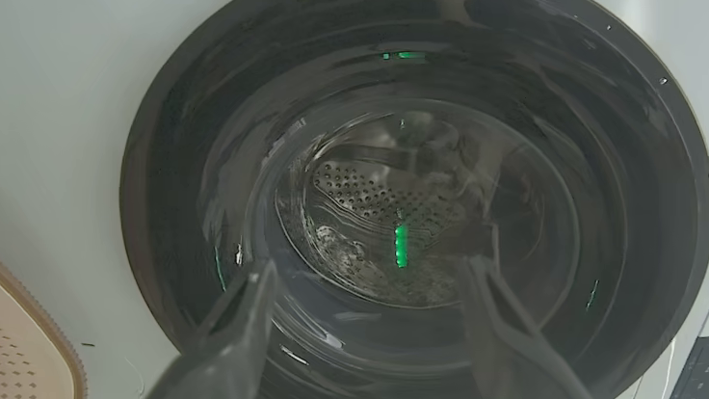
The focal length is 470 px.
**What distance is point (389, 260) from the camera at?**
20.1 inches

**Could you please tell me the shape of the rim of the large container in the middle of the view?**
The rim is round.

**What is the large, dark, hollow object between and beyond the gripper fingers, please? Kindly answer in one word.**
Bowl

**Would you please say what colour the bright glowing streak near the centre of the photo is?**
The glowing streak is green.

